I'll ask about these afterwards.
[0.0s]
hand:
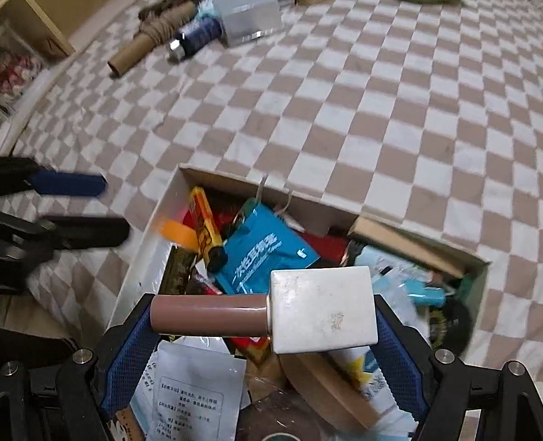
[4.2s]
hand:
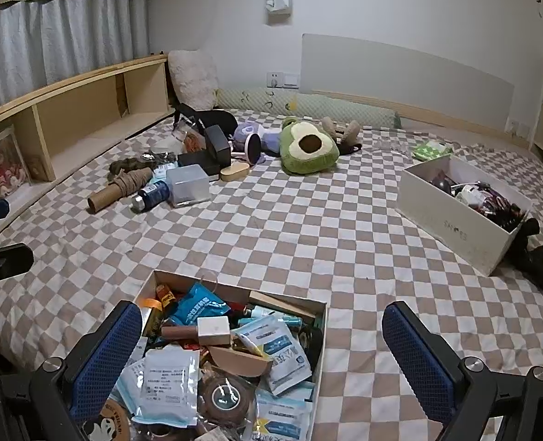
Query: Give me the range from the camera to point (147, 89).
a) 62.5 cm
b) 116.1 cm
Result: b
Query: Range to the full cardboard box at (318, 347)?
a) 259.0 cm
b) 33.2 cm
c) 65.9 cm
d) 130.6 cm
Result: b
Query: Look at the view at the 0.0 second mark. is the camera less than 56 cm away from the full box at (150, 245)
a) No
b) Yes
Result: b
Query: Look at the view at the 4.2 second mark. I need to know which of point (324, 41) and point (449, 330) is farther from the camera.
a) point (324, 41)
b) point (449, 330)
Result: a
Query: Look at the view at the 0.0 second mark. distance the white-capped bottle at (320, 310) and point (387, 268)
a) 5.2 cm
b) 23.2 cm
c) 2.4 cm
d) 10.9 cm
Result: d
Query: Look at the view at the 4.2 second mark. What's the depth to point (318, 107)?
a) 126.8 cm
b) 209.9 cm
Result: a
